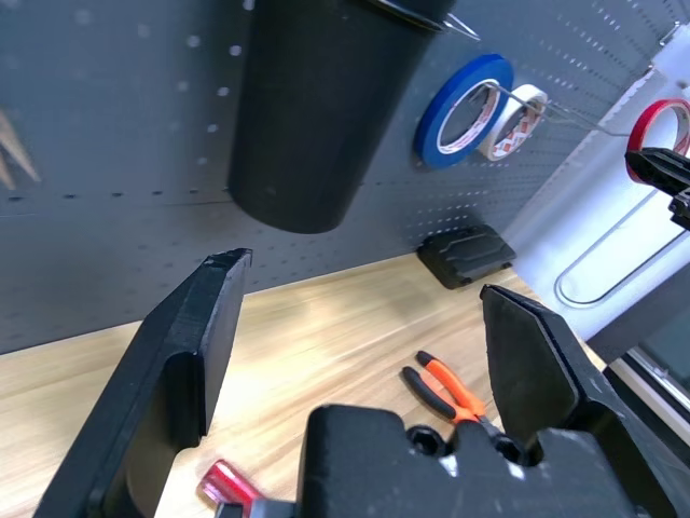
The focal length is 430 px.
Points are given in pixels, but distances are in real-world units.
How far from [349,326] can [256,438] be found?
169mm

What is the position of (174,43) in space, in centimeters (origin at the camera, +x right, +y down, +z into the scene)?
(-8.4, -11.2, 21.4)

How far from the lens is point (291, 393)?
376 millimetres

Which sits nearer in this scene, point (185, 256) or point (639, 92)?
point (185, 256)

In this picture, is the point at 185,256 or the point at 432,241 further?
the point at 432,241

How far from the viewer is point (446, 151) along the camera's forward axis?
429mm

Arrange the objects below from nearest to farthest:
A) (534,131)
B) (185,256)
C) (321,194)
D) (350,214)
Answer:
(321,194) → (185,256) → (350,214) → (534,131)

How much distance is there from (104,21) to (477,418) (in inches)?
17.21

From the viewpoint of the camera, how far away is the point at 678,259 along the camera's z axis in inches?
33.13

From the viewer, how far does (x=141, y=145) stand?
0.796 feet

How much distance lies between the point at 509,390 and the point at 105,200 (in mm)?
244

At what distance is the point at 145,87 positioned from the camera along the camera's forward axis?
221mm

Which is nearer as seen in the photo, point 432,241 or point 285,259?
point 285,259

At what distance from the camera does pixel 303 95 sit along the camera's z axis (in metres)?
0.156

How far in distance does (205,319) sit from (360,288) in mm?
442

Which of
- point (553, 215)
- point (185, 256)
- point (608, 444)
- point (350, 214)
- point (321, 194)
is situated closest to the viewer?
point (608, 444)

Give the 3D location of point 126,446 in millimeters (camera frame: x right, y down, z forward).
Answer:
(-31, 26, 61)

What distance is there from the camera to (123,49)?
201 millimetres

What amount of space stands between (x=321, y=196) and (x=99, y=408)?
13.9 cm

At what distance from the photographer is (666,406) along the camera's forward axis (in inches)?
60.83

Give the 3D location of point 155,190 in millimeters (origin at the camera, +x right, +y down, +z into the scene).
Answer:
(-118, -47, 271)

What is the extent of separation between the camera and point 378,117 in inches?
6.97

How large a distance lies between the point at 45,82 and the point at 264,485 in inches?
11.12
